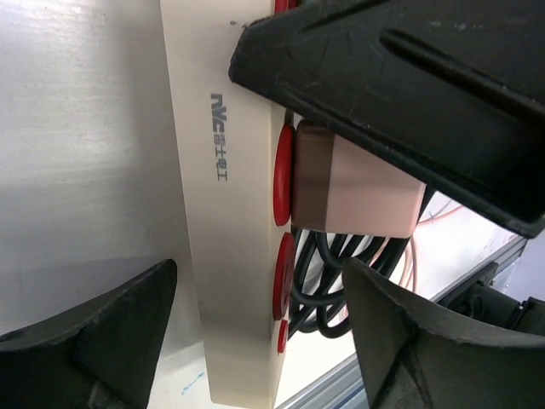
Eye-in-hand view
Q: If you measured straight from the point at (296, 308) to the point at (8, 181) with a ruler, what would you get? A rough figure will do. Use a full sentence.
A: The point at (296, 308) and the point at (8, 181) sit about 0.16 m from each other.
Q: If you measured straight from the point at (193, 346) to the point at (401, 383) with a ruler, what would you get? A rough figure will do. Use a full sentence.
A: The point at (193, 346) and the point at (401, 383) sit about 0.13 m from each other.
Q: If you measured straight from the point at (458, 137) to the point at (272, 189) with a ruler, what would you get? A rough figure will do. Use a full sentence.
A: The point at (458, 137) and the point at (272, 189) sit about 0.05 m from each other.
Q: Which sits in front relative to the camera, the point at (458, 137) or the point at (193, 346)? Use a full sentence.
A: For the point at (458, 137) versus the point at (193, 346), closer to the camera is the point at (458, 137).
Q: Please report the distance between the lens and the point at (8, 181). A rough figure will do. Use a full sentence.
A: The distance between the lens and the point at (8, 181) is 0.10 m.
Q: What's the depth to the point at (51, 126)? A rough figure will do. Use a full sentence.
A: The estimated depth of the point at (51, 126) from the camera is 0.10 m.
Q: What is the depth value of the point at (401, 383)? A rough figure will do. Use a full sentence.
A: From the viewpoint of this photo, the point at (401, 383) is 0.08 m away.
